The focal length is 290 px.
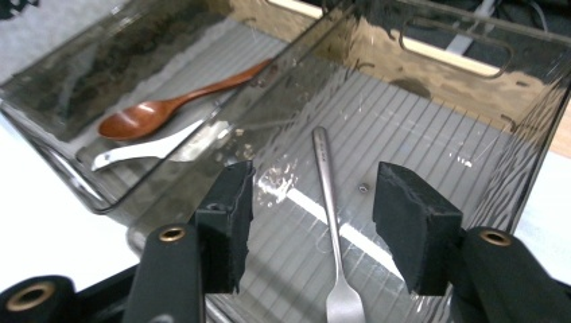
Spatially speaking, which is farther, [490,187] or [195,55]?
[195,55]

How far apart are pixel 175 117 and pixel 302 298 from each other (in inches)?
8.06

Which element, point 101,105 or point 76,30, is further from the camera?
point 76,30

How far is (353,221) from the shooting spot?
0.717 ft

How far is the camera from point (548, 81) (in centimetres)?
20.8

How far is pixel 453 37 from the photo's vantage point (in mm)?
229

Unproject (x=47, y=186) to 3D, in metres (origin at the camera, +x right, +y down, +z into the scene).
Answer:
(-0.222, 0.023, 0.271)

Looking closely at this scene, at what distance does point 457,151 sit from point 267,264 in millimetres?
176

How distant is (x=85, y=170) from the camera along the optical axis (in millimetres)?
271

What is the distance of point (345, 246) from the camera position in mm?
210

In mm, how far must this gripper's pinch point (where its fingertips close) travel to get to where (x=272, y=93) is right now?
115

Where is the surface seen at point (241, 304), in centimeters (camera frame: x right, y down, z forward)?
(-3.0, 9.8, 19.8)

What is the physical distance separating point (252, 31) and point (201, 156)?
8.95 inches

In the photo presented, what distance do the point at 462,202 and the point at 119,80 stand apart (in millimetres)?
331

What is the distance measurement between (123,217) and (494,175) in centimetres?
25.5

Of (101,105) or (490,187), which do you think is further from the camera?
(101,105)

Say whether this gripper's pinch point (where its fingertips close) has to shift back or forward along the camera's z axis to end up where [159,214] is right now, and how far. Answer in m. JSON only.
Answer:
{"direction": "forward", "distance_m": 0.062}

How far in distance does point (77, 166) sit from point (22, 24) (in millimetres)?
207

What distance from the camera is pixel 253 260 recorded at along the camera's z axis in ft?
0.698

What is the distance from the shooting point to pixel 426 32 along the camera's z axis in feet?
0.799

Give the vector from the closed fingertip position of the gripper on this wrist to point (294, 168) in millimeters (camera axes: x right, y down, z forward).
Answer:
(-1, 0, 134)

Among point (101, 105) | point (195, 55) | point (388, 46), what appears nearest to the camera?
point (388, 46)

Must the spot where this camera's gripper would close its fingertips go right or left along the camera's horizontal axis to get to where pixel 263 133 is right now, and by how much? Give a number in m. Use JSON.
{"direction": "left", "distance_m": 0.026}

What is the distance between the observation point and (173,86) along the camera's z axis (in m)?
0.318

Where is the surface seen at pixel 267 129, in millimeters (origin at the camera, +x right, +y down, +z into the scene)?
(-14, -25, 228)

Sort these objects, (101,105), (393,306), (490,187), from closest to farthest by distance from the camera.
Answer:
1. (393,306)
2. (490,187)
3. (101,105)

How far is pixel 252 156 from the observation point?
23.0 centimetres
